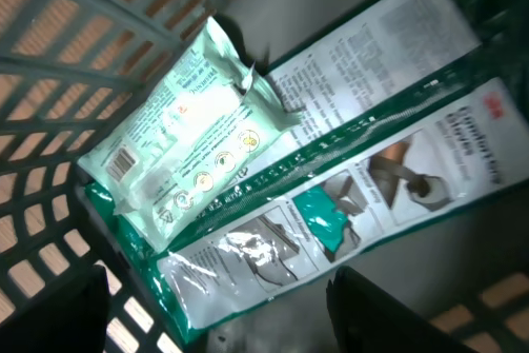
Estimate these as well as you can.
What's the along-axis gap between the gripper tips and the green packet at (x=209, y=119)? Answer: 12.3 centimetres
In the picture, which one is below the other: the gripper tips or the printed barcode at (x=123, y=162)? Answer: The gripper tips
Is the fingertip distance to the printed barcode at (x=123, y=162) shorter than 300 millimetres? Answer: Yes
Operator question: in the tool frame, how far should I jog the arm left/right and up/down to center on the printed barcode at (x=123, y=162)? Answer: 6.0 centimetres to the left; 2.6 centimetres down
